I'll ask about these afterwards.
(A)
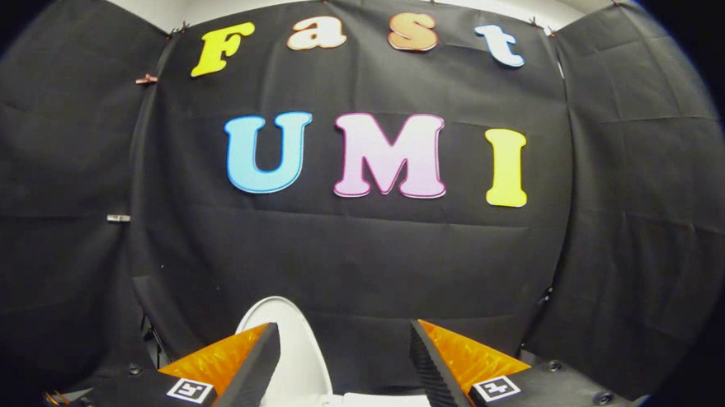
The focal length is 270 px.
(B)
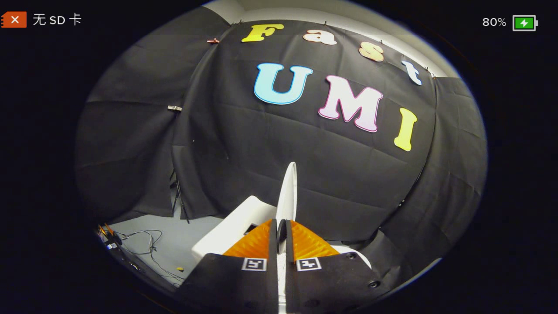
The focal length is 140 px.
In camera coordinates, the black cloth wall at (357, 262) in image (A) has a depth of 88.8 centimetres.
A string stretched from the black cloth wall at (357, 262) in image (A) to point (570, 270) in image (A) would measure 85.9 centimetres.
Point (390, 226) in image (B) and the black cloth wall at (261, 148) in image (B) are 129.0 centimetres apart.
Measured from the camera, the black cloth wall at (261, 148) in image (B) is 84.8 centimetres away.
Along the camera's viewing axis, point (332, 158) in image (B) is 78.4 centimetres out.
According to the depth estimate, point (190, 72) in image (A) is 89.8 centimetres from the camera.
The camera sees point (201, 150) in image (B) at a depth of 93.4 centimetres.
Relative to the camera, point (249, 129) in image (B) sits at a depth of 83.0 centimetres.
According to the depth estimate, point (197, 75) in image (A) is 89.2 centimetres from the camera.
